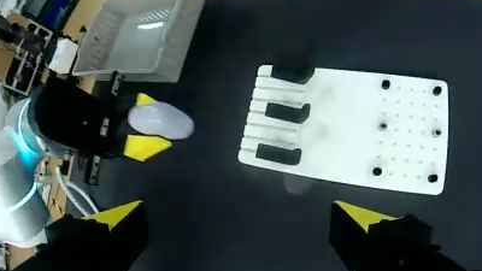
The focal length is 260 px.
Sweeping sideways from the photo's centre, which direction gets you to the board located at x=359, y=137 before you hit the edge, right or left? Answer: Right
When carrying the held case located at x=163, y=119 past obstacles, does the arm need more clearance than with the board located at x=359, y=137? Answer: No
